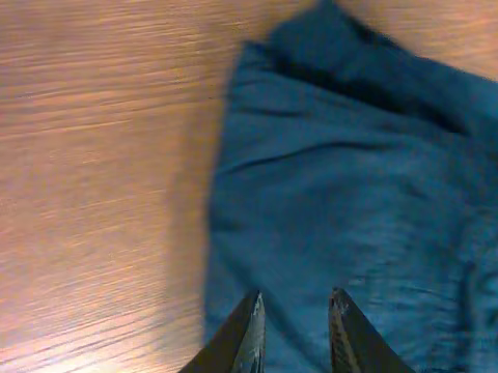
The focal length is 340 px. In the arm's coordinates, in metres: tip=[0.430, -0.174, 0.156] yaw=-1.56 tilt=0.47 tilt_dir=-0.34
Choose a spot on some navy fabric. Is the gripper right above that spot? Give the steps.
Navy fabric: pixel (380, 193)
Spot straight below the gripper: (260, 228)
Offset right in the image ≈ 0.097 m
Offset up in the image ≈ 0.027 m
Image right, in the arm's axes = (cos(yaw), sin(yaw)) = (cos(-1.56), sin(-1.56)) = (0.011, -1.000)
Image up, in the arm's axes = (-sin(yaw), cos(yaw)) = (1.000, 0.011)
Move = offset right × image right + offset up × image up = 0.097 × (0.011, -1.000) + 0.027 × (1.000, 0.011) = (0.028, -0.097) m
Target = tip + move = (0.430, -0.174) + (0.028, -0.097) = (0.458, -0.271) m
Distance to move = √(0.028² + (-0.097)²) = 0.101 m
Lined up (within 0.02 m)? 0.101 ≥ 0.02, so no
